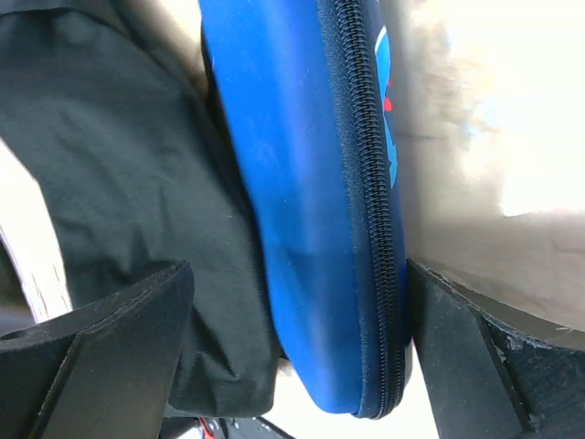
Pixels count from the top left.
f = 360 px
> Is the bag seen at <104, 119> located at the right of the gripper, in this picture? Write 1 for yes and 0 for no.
0
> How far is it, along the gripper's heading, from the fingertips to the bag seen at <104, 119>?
Roughly 85 mm
